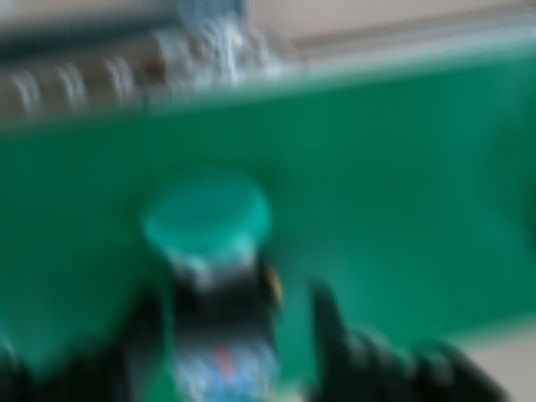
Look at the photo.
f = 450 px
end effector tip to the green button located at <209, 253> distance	1.6 inches
